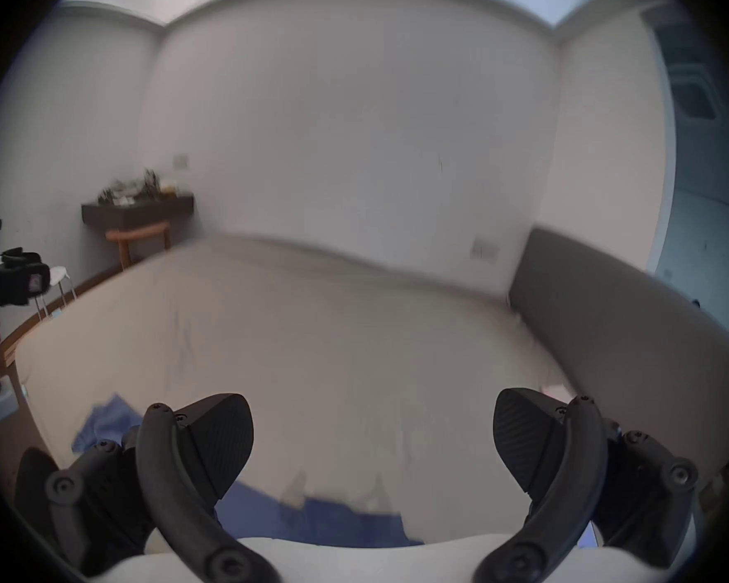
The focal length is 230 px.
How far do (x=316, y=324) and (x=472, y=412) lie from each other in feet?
1.786

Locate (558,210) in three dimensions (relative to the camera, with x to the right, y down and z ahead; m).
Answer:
(1.062, -0.438, 0.944)

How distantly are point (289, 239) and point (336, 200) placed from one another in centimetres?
38.6

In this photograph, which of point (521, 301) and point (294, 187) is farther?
point (294, 187)

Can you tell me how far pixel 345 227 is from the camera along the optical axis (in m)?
1.340

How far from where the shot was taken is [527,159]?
1.022 meters

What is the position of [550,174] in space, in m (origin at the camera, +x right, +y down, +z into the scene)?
(1.120, -0.703, 1.003)

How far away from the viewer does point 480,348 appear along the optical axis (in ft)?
2.655

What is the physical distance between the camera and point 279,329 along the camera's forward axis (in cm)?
69.9

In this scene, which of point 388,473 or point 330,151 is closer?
point 388,473

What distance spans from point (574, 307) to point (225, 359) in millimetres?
1258

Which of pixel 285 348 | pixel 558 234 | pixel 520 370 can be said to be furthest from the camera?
pixel 558 234

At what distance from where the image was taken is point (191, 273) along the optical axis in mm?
867

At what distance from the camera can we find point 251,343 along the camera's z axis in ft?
2.021

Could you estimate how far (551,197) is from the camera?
1.012m

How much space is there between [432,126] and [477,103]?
317 mm

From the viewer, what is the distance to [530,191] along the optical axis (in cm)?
109.8

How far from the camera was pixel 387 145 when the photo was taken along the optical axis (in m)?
1.118

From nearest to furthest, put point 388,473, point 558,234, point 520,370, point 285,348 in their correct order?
1. point 388,473
2. point 285,348
3. point 520,370
4. point 558,234

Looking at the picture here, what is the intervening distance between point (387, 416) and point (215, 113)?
192.0 cm

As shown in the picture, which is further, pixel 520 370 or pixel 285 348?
pixel 520 370

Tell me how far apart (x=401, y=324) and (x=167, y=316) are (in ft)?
2.737

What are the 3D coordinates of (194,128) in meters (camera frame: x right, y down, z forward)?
(-1.227, -1.156, 1.120)
